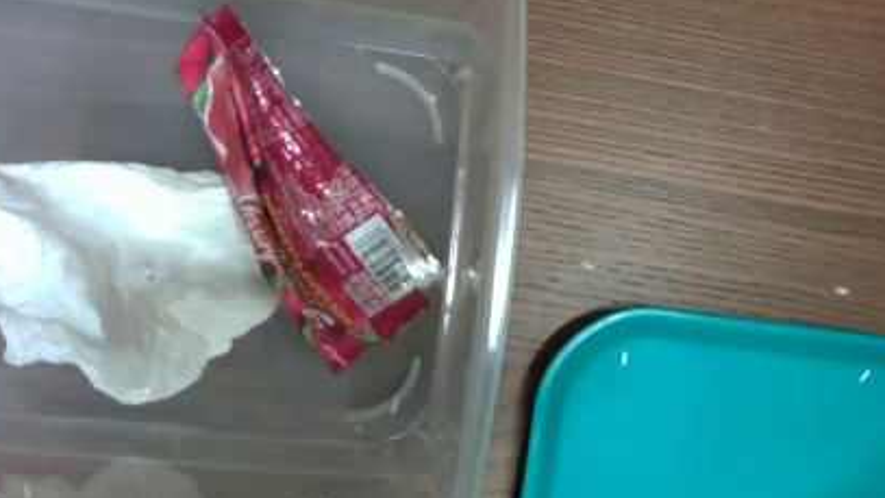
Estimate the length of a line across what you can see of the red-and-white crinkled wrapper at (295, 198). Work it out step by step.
Physical size ≈ 13.3 cm
Endpoints: (183, 53), (397, 331)
Apparent size = √((397 - 183)² + (331 - 53)²) = 351 px
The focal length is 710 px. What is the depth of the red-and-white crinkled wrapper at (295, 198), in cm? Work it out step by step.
Distance from the camera = focal length × physical size / apparent size = 710 × 13.3 / 351 = 26.9 cm
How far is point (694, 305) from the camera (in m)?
0.32
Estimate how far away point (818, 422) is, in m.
0.32
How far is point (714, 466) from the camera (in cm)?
31.9
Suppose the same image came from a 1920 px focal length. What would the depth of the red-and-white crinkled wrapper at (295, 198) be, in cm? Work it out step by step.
Distance from the camera = focal length × physical size / apparent size = 1920 × 13.3 / 351 = 72.8 cm
